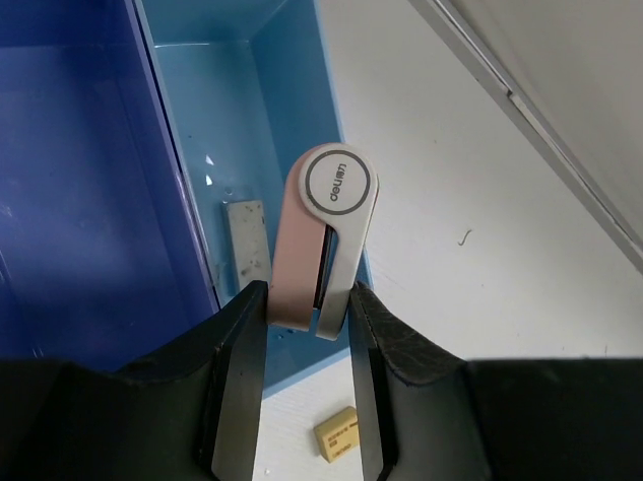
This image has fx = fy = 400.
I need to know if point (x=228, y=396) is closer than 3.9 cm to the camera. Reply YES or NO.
NO

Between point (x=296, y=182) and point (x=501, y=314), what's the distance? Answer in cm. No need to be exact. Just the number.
30

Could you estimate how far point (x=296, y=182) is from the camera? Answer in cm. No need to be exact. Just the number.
13

